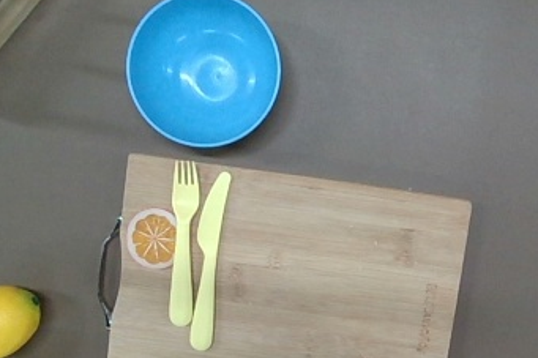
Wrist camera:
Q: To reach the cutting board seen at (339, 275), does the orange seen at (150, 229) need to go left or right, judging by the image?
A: right
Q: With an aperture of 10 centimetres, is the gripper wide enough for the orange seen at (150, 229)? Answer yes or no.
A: yes
